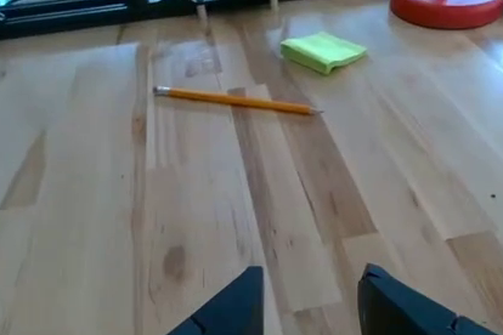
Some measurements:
In the wrist view, how should the gripper be shifted to sit in line with the yellow-green sticky-note block @ 325,51? A rough figure will do.
4 centimetres to the right; 7 centimetres up
Estimate how much forward motion is left before the fingertips come level with the yellow-green sticky-note block @ 325,51. A rough figure will do.
40 centimetres
